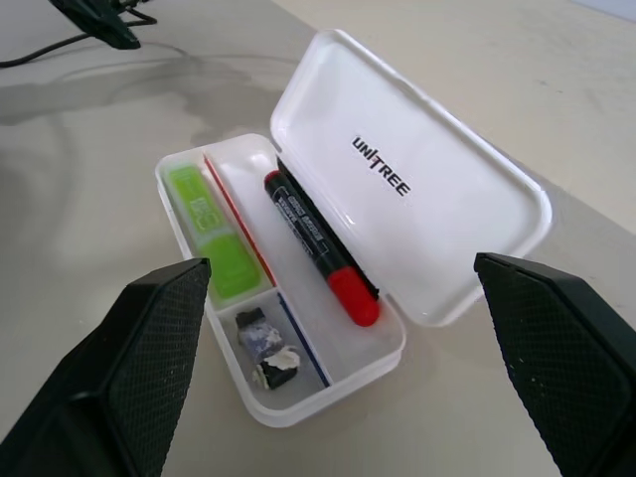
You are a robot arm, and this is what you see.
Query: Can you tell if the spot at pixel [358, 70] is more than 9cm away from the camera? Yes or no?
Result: Yes.
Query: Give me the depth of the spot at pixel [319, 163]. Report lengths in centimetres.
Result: Roughly 24.8cm.
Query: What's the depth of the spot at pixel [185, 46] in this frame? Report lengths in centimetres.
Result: It's 41.4cm away.
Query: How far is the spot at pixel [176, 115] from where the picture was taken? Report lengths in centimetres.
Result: Estimated at 33.5cm.
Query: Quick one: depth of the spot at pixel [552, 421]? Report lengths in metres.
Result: Looks like 0.070m.
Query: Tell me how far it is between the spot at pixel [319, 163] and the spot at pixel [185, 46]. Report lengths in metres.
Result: That's roughly 0.268m.
